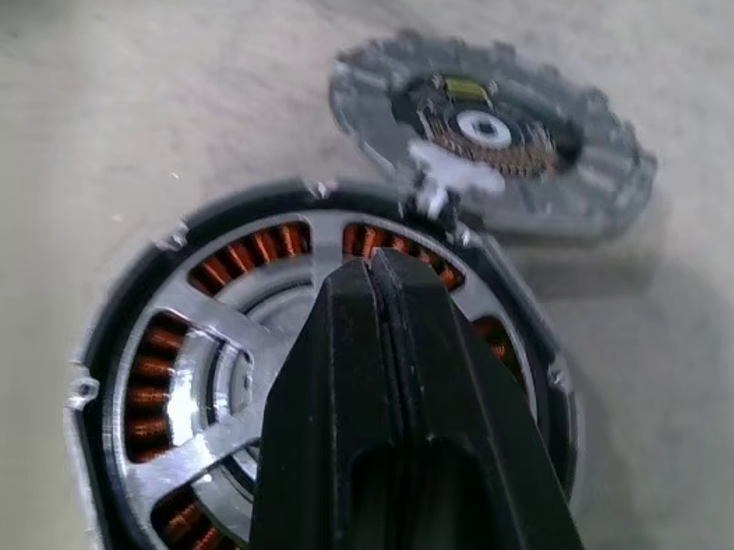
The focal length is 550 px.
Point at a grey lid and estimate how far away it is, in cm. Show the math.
Pixel: (530, 145)
Edge pixels: (338, 57), (641, 209)
Apparent size = sqrt((641 - 338)^2 + (209 - 57)^2) = 339 px
Physical size: about 9.8 cm
Distance from the camera = focal length * physical size / apparent size = 550 * 9.8 / 339 = 15.9 cm
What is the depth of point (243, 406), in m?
0.105
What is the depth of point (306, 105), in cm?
18.5
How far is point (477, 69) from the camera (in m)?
0.183
